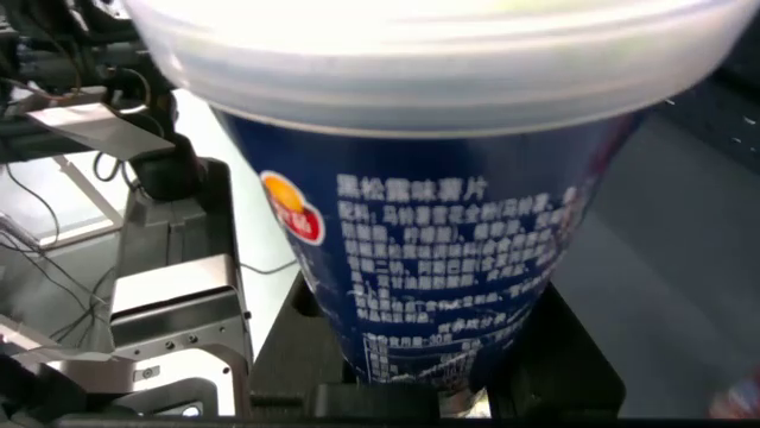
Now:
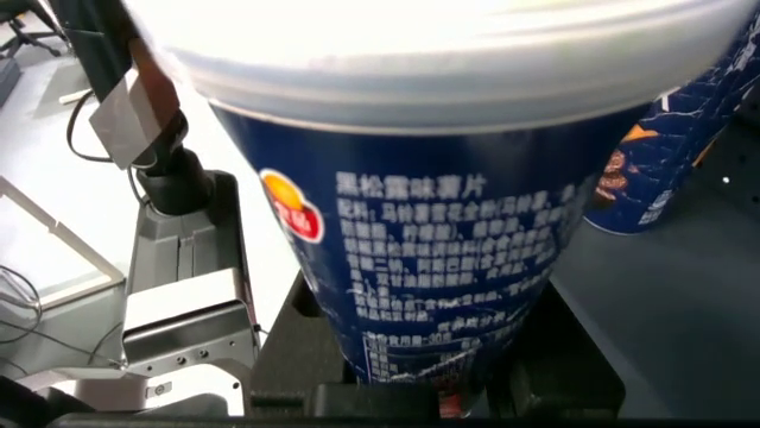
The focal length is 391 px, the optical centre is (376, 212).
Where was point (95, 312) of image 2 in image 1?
[96, 253]
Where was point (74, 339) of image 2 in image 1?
[76, 274]
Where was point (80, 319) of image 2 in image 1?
[83, 257]
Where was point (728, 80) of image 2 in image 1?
out of view
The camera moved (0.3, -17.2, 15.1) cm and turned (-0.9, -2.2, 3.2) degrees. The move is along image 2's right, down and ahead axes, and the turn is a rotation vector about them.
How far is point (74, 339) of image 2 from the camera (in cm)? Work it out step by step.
Same point in image 1: (76, 274)
Lens distortion: small
Corrected for the turn = (76, 274) rotated by (0.9, 2.2, -3.2) degrees = (104, 282)
Shift in y = 282 - 339 = -57 px
Pixels from centre = 282 - 212 = 70 px
Depth = (focal length * move down - pixels from centre * move ahead) / shift = (391 * (-17.2) - 70 * 15.1) / (-57) = (-6725.2 - 1057) / (-57) = -7782.2 / (-57) = 136.5 cm
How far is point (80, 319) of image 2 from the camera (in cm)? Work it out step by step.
Same point in image 1: (83, 257)
Lens distortion: small
Corrected for the turn = (83, 257) rotated by (0.9, 2.2, -3.2) degrees = (109, 265)
Shift in y = 265 - 319 = -54 px
Pixels from centre = 265 - 212 = 53 px
Depth = (focal length * move down - pixels from centre * move ahead) / shift = (391 * (-17.2) - 53 * 15.1) / (-54) = (-6725.2 - 800.3) / (-54) = -7525.5 / (-54) = 139.4 cm
